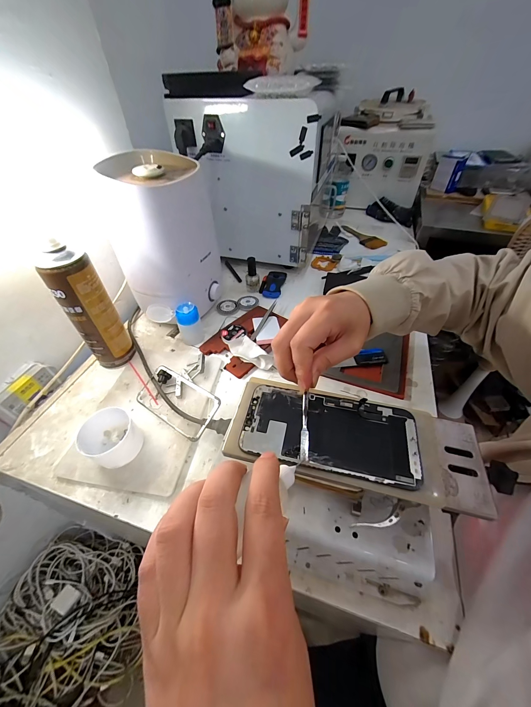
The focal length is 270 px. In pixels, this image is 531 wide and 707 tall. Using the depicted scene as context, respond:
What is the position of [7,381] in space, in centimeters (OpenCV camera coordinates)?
(-38.2, 4.1, 40.7)

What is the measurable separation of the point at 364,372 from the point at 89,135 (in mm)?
580

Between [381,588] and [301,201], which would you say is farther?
[301,201]

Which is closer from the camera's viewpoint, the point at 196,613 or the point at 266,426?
the point at 196,613

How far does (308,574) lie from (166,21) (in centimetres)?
118.6

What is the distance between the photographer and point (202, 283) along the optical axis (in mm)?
526

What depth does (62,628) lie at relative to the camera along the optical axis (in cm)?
56.5

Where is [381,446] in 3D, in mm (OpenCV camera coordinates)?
(94, 76, 223)

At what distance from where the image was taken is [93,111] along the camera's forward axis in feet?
1.42

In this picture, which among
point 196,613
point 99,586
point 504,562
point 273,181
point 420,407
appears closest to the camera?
point 196,613

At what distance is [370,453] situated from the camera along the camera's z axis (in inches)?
8.66

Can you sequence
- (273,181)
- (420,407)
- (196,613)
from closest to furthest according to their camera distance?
(196,613)
(420,407)
(273,181)

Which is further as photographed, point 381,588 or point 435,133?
point 435,133

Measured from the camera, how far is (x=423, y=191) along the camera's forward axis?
88.9cm

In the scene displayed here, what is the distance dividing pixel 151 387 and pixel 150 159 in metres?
0.39

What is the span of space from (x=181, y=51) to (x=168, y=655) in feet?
3.72

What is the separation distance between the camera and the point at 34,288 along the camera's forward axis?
40.8cm

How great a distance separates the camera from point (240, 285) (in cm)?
66.2

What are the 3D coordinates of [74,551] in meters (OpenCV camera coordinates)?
(-0.475, 0.494, 0.683)

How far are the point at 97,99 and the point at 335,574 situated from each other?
731 millimetres

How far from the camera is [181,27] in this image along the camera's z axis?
2.257ft

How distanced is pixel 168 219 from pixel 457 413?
121.4 cm

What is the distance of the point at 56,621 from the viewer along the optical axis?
1.901 ft
